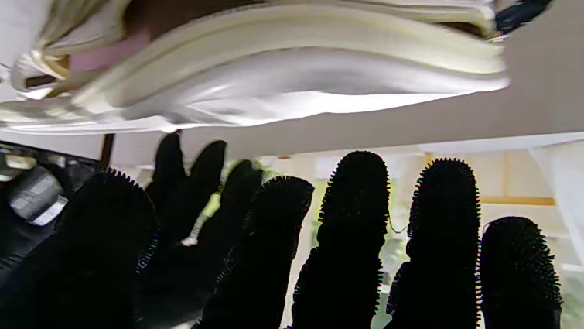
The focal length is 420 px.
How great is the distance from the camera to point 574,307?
563 mm

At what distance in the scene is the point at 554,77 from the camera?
1.116 ft

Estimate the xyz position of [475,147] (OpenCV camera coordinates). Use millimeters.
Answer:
(284, -27, 651)

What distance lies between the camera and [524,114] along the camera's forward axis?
1.467 feet

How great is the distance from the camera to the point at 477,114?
0.473 m

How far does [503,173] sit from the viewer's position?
0.626 metres

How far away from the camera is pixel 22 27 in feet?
1.175

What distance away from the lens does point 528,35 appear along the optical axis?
0.284m

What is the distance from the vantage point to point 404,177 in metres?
0.684

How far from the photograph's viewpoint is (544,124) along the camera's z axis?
465 millimetres
